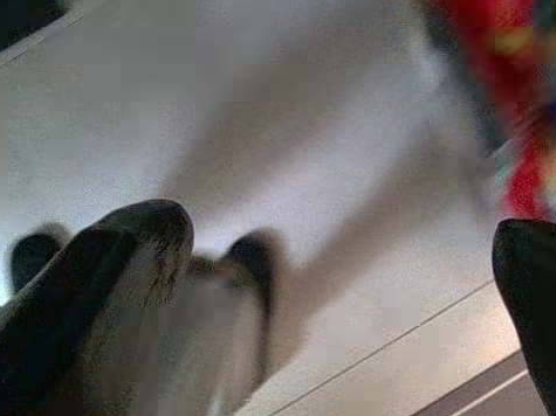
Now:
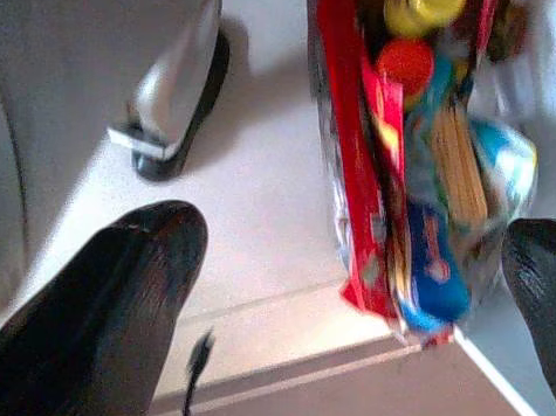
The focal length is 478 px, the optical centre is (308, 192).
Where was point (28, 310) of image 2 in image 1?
on the gripper
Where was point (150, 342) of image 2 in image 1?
on the gripper
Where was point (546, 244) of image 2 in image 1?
on the gripper
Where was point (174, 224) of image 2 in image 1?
on the gripper
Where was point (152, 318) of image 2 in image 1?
on the gripper
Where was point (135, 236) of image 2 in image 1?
on the gripper
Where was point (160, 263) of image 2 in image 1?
on the gripper
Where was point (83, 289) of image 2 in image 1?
on the gripper
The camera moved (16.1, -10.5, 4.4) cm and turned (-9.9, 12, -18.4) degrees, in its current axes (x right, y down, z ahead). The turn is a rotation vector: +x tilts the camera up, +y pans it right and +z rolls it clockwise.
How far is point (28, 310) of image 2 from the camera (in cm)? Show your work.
Match in image 1: it moves with the camera, so can't triangulate
Depth ≈ 6.2 cm
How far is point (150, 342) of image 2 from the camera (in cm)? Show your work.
Match in image 1: it moves with the camera, so can't triangulate
Depth ≈ 7.6 cm
